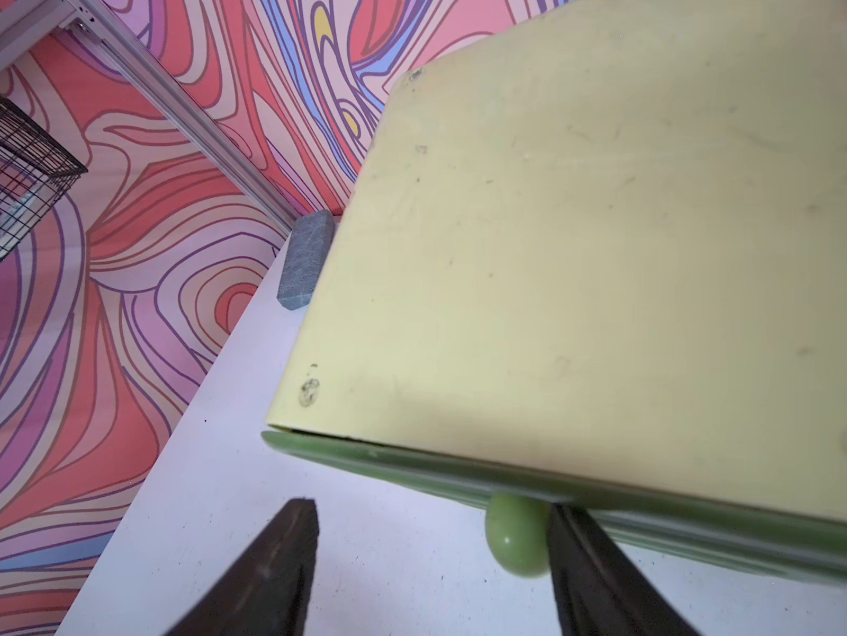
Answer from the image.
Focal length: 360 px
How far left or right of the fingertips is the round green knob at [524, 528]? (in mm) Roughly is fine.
Right: 23 millimeters.
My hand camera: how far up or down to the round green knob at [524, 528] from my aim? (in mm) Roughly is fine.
Down: 3 millimeters.
